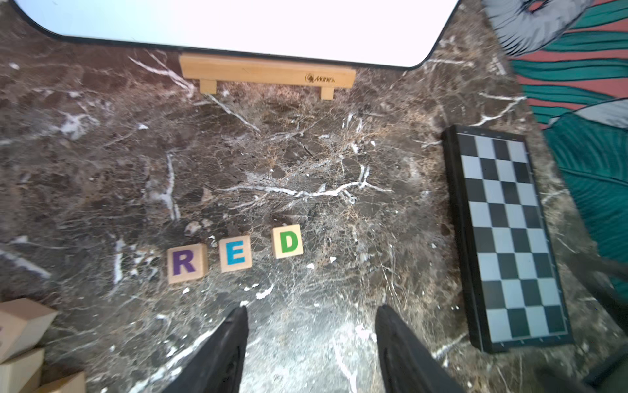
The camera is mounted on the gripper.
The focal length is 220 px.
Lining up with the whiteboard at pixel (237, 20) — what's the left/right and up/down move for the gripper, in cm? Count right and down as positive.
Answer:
[-6.9, -13.0]
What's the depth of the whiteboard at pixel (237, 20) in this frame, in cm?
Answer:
21.6
